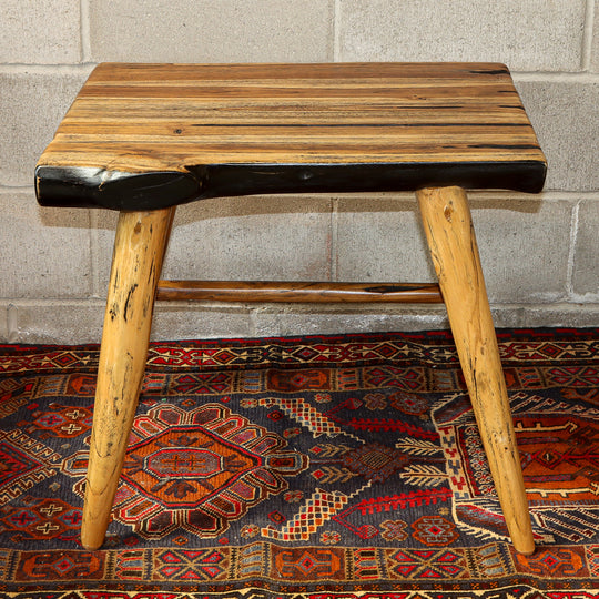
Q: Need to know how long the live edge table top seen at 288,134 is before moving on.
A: 0.58 metres.
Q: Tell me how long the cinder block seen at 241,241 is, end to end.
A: 0.39 metres.
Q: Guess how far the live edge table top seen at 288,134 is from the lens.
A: 1.51 metres.
